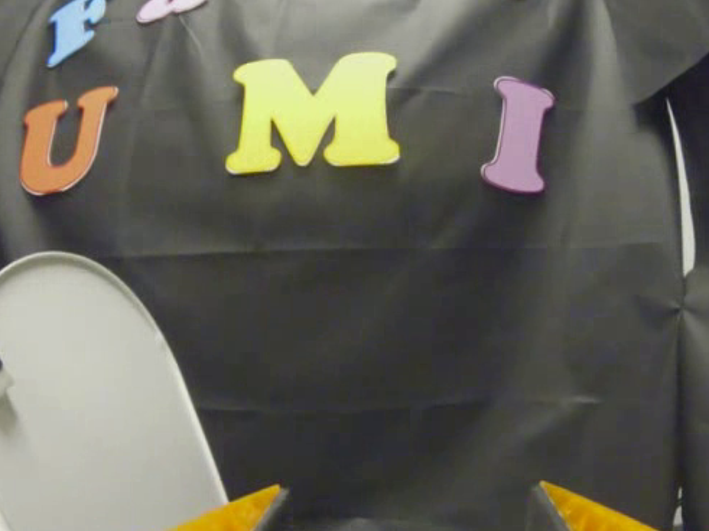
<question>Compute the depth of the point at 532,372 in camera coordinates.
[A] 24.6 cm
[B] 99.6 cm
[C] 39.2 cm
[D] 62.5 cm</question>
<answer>B</answer>
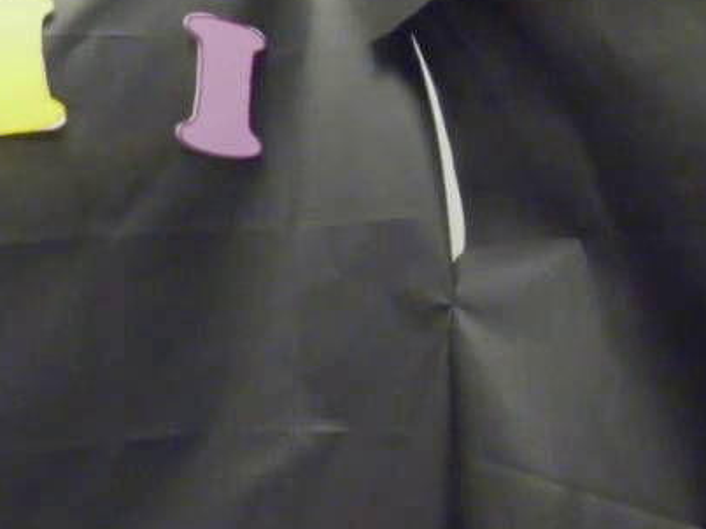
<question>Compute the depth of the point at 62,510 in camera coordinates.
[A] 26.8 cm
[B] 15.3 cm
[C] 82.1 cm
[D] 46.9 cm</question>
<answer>C</answer>
